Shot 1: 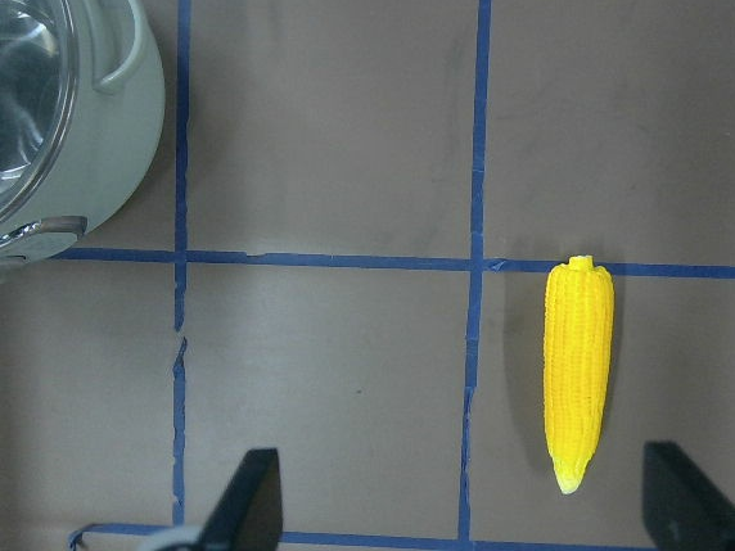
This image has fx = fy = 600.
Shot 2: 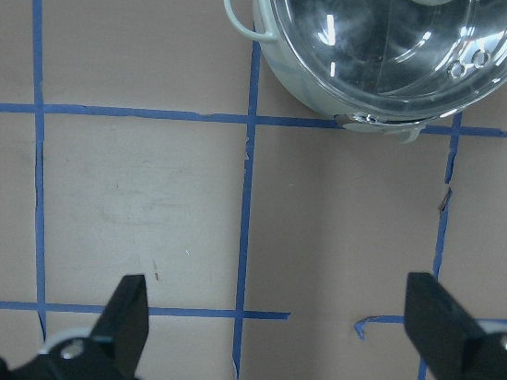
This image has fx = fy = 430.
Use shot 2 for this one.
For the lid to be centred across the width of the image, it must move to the left.
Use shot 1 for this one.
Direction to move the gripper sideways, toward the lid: left.
